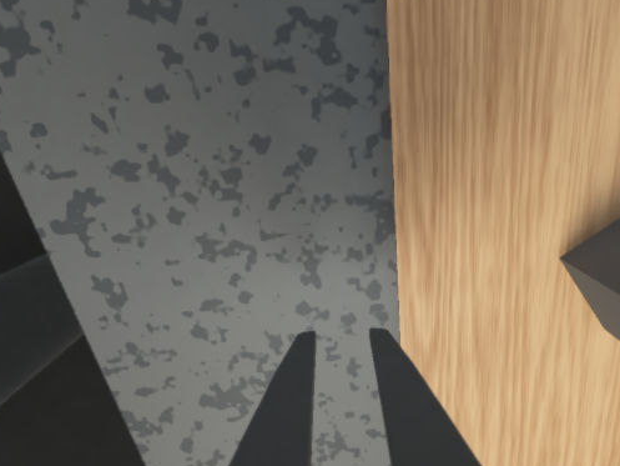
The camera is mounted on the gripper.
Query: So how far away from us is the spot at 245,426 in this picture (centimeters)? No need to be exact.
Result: Around 17 cm.
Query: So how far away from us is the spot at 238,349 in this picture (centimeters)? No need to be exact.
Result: Around 16 cm.
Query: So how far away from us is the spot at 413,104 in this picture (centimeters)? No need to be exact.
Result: Around 13 cm.
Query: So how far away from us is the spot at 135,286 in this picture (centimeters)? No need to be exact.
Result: Around 16 cm.
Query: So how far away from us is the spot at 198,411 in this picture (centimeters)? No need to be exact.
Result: Around 17 cm.
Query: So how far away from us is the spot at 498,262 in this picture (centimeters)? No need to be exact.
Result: Around 14 cm.
